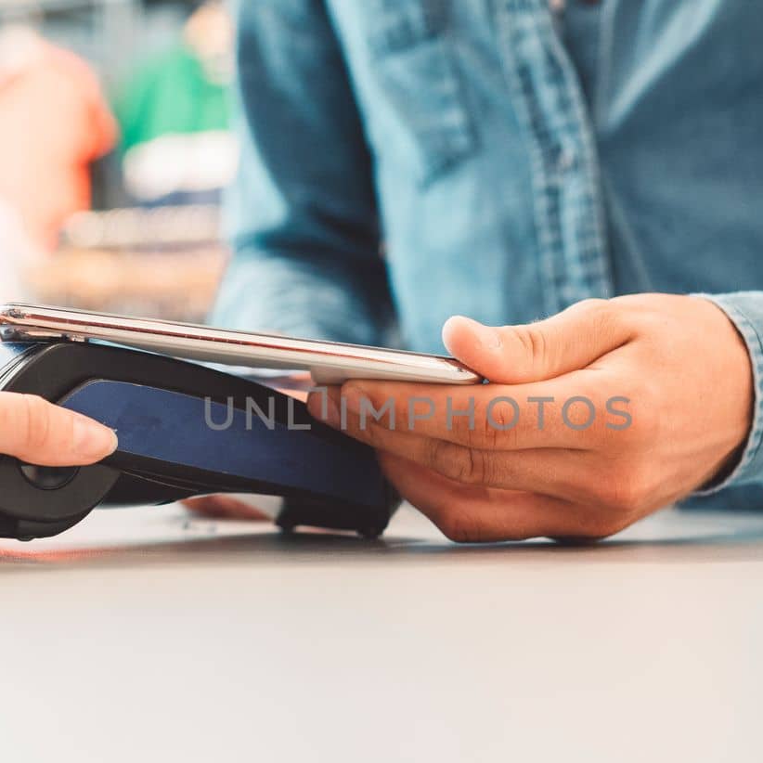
Q: Let's figure out how wide the blue card reader panel is. Measure in centimeters. Round it. Just the number.
A: 2
Q: What length does the blue card reader panel have? Measure in centimeters. Round it. Just the number.
A: 10
